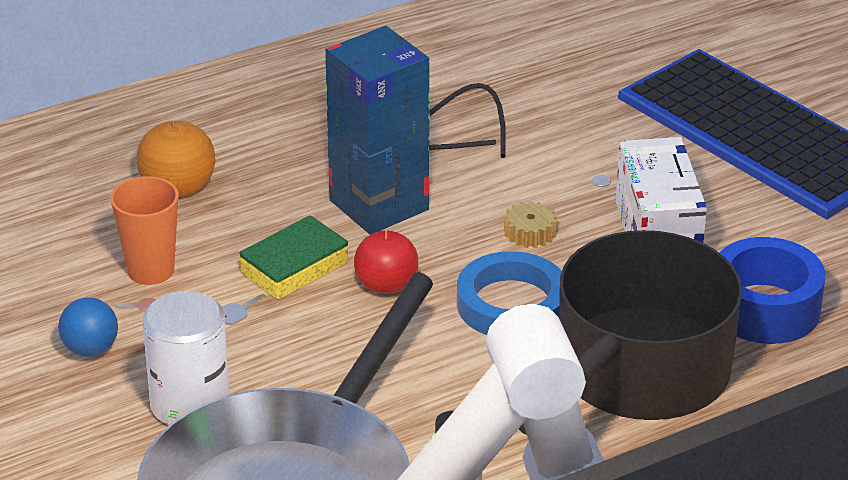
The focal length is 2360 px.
Q: Work out which of the spot at pixel (423, 29) and the sponge located at (294, 257) is closer to the camera. Reply in plain English.
A: That's the sponge located at (294, 257).
Q: Work out which of the spot at pixel (621, 413) and the spot at pixel (795, 113) is closer to the camera. Reply in plain English.
A: That's the spot at pixel (621, 413).
Q: What depth would a depth sensor at the camera report for the spot at pixel (631, 170)? A rough figure will do. Reply in plain English.
A: The camera is 2.4 metres from the spot at pixel (631, 170).
Q: Judging from the image, how far is the box located at (378, 128) from the gear located at (530, 224)? A rough figure will do. Reply in plain English.
A: That's roughly 0.2 metres.
Q: Looking at this photo, what's the depth of the box located at (378, 128)? A rough figure will do. Reply in plain English.
A: The depth is 2.4 metres.
